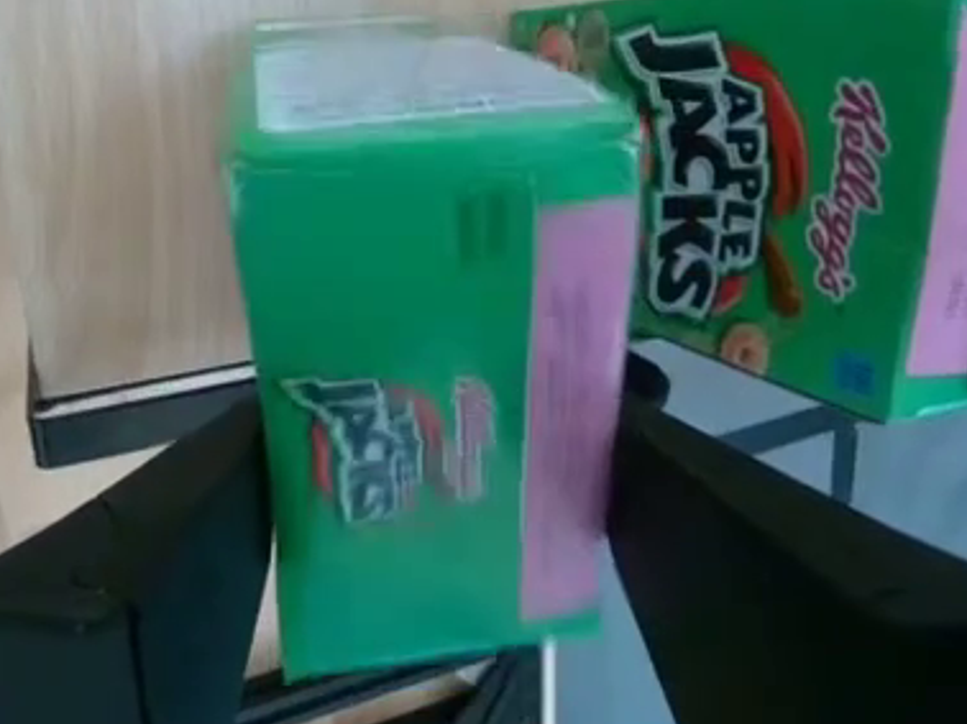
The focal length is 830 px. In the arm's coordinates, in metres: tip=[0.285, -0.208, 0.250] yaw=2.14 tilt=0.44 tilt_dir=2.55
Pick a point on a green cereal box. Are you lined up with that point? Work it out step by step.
Green cereal box: pixel (883, 98)
Spot straight below the gripper: (443, 432)
Gap right in the image ~ 0.073 m
Gap up in the image ~ 0.045 m
Image right, in the arm's axes = (cos(yaw), sin(yaw)) = (cos(2.14), sin(2.14)) = (-0.539, 0.842)
Image up, in the arm's axes = (-sin(yaw), cos(yaw)) = (-0.842, -0.539)
Move = gap right * image right + gap up * image up = 0.073 * (-0.539, 0.842) + 0.045 * (-0.842, -0.539) = (-0.077, 0.037) m
New position = tip + move = (0.285, -0.208) + (-0.077, 0.037) = (0.208, -0.171) m
Distance to move = sqrt((-0.077)**2 + 0.037**2) = 0.085 m
Lined up (within 0.02 m)? 0.085 >= 0.02, so no
